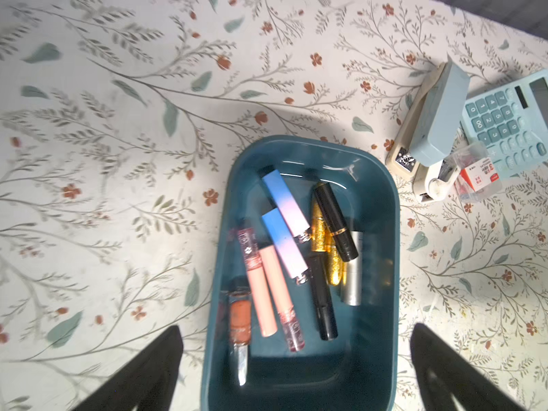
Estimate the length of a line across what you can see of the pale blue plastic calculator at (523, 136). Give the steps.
Physical size ~ 12.0 cm
Opposite edges: (503, 85), (535, 166)
Apparent size = sqrt((535 - 503)**2 + (166 - 85)**2) = 87 px
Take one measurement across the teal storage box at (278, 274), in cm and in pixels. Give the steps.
Physical size ~ 16.7 cm
Opposite edges: (214, 272), (398, 278)
Apparent size = sqrt((398 - 214)**2 + (278 - 272)**2) = 184 px
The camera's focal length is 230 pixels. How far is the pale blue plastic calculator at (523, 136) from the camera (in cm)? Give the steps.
Distance = focal length * physical size / apparent size = 230 * 12.0 / 87 = 31.7 cm
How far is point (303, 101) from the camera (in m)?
0.29
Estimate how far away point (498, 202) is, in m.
0.34
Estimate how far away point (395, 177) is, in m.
0.30
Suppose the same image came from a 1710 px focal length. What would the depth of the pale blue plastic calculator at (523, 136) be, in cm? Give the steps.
Distance = focal length * physical size / apparent size = 1710 * 12.0 / 87 = 235.9 cm
